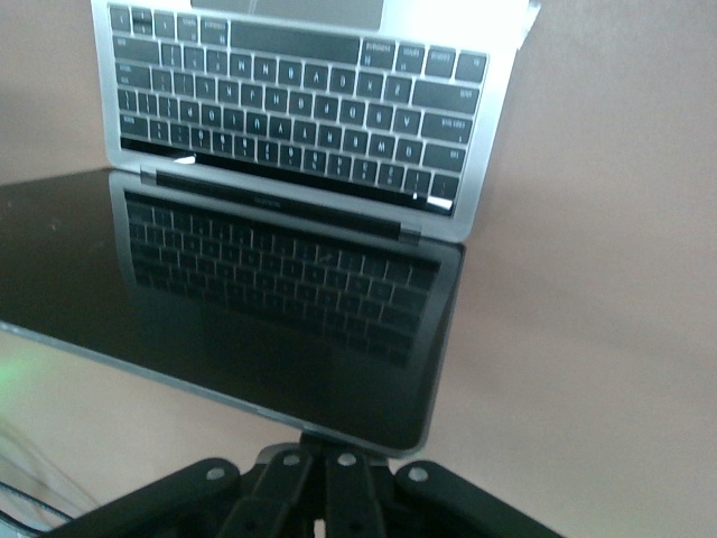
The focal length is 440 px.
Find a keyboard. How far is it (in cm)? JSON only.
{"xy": [362, 117], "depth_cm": 29.0}
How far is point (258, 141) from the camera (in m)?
0.317
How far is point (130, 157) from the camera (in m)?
0.353
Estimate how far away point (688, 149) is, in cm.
25.4
